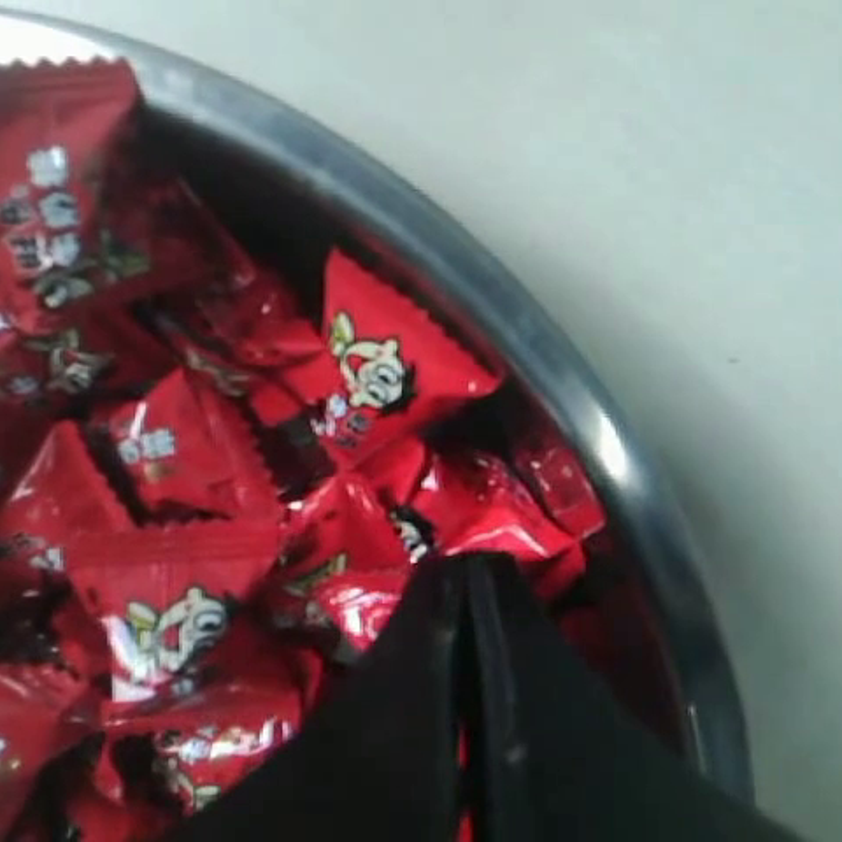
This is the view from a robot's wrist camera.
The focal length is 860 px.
So if I just push forward from here, do I pass within 3 centimetres of the candies at <178, 509>? Format: JSON
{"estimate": false}
Find the distance between the candies at <178, 509> and the camera. (in centimetres) Format: JSON
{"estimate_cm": 13.8}
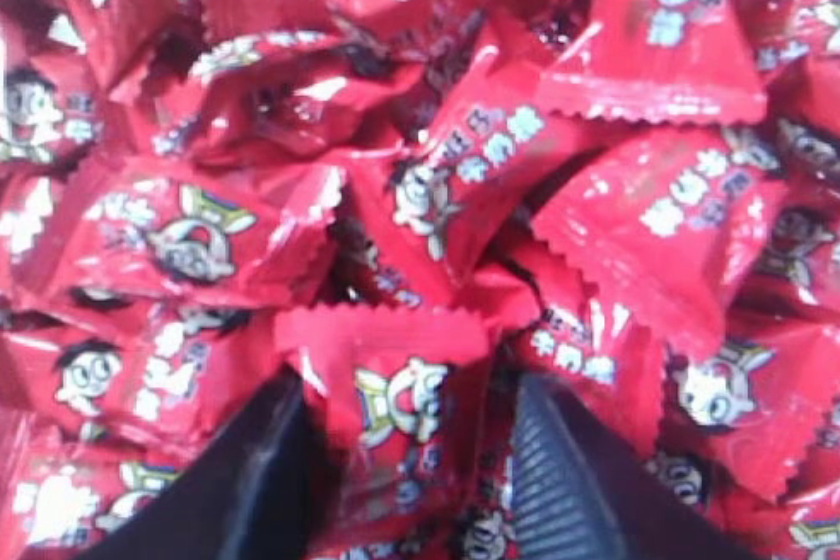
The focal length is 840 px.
So if I just push forward from here, do I pass within 4 centimetres of the red candies at <642, 62>? Format: JSON
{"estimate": false}
Find the distance between the red candies at <642, 62> and the camera. (in centimetres) Format: JSON
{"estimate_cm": 11.6}
